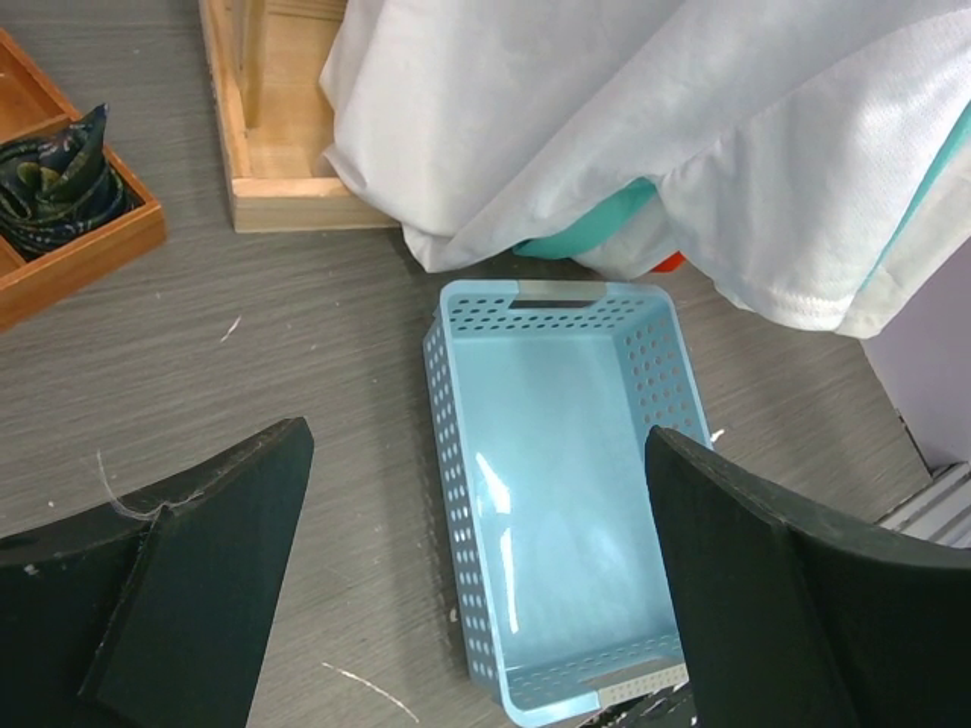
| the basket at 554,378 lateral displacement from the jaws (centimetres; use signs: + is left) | -6.2 |
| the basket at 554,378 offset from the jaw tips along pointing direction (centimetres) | 24.8 |
